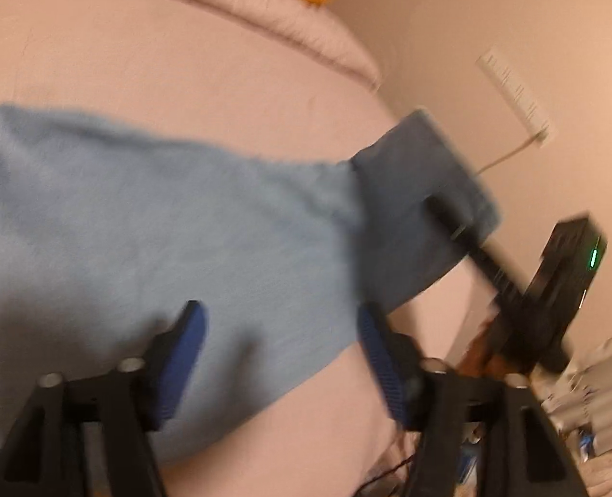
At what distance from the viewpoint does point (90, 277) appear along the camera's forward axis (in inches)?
4.73

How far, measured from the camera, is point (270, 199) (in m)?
0.24

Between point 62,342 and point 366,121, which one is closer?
point 62,342

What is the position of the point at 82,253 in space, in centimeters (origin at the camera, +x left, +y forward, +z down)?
(11.4, 12.1, 0.4)

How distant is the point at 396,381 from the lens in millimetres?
76

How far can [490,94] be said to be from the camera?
0.82 meters

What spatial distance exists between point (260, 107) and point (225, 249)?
0.656 feet

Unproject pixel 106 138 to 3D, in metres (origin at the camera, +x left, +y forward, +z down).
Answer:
(0.127, 0.148, -0.069)

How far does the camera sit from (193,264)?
0.17 meters

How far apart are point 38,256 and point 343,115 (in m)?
0.49

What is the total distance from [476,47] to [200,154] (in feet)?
3.77

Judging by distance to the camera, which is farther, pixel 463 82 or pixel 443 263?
pixel 463 82

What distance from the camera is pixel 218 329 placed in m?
0.16

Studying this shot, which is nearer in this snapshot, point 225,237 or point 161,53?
point 225,237

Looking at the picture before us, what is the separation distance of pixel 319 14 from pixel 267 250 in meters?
0.68

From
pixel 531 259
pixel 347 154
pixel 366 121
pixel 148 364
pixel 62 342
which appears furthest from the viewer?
pixel 531 259

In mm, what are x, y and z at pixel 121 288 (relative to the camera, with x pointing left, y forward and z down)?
(94, 131, 22)

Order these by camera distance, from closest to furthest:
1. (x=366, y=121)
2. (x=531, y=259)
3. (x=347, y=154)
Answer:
(x=347, y=154), (x=366, y=121), (x=531, y=259)

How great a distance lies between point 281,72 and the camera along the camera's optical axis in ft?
1.29

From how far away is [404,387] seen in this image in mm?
72

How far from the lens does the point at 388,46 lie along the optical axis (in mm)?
998

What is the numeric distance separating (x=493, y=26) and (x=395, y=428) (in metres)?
1.26

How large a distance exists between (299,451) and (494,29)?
130.4 cm
